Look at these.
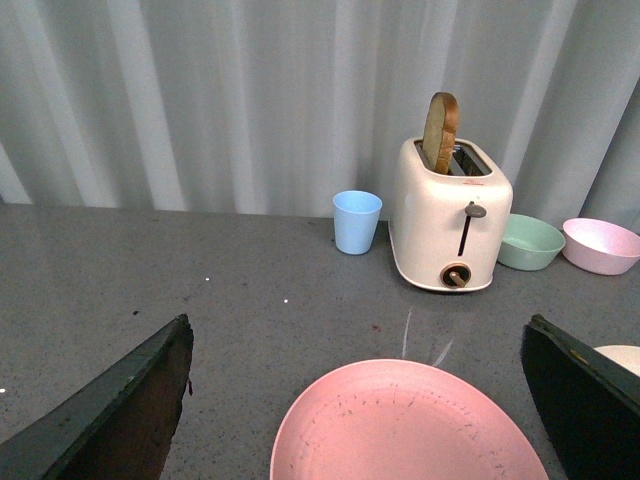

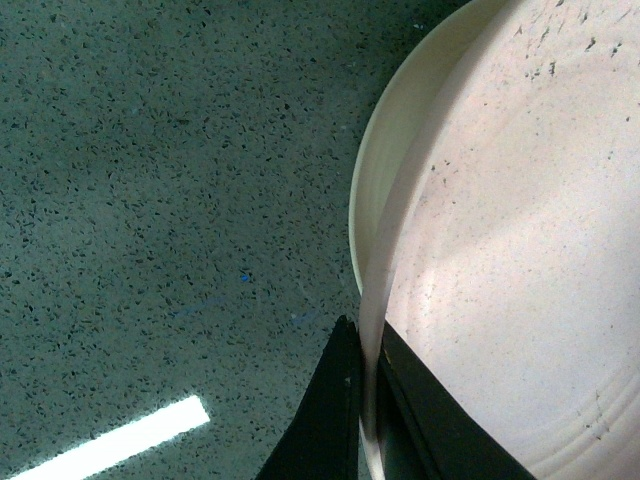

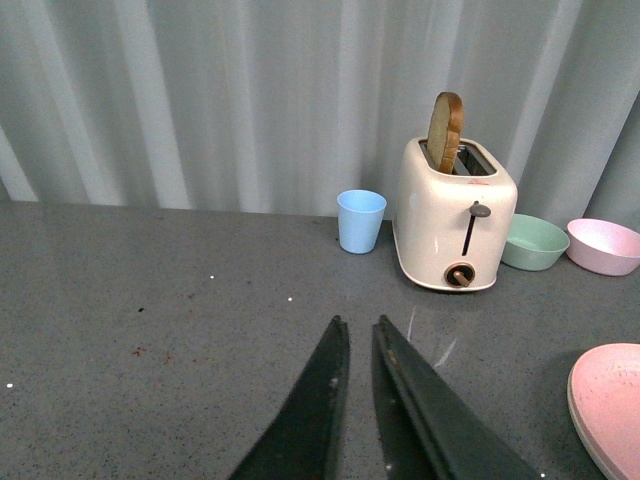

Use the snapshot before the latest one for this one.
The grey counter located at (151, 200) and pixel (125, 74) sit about 2.2 inches from each other.
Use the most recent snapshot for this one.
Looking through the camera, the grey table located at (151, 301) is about 21.0 inches away.
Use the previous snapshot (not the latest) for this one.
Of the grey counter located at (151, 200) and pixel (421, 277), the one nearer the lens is pixel (421, 277).
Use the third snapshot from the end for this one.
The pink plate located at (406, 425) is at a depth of 15.2 inches.
